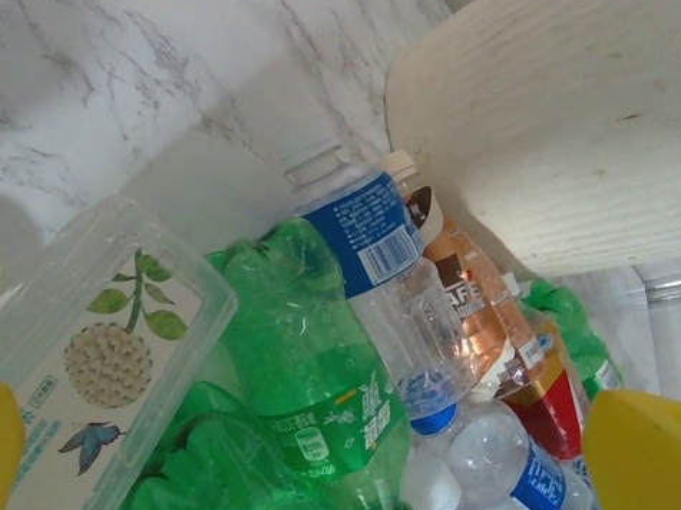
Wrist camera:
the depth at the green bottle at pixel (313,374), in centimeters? 21.7
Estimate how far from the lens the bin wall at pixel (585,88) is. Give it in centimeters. 33.1
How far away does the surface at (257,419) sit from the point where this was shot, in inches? 7.8
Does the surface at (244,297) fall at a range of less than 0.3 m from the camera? yes
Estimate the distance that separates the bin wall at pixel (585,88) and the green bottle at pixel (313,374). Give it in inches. 9.3
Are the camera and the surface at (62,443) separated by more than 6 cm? yes
